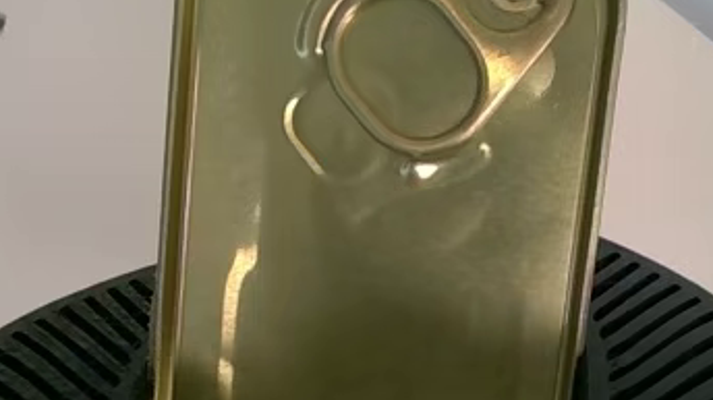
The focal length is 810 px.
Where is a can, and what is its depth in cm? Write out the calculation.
Position in the image: (401, 17)
Endpoints: (164, 207), (589, 260)
Size in the image = √((589 - 164)² + (260 - 207)²) = 428 px
Actual size ≈ 5.2 cm
Distance from the camera = focal length · actual size / size in the image = 810 · 5.2 / 428 = 9.8 cm
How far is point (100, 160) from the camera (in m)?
0.296
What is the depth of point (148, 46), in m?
0.315
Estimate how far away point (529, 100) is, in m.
0.096
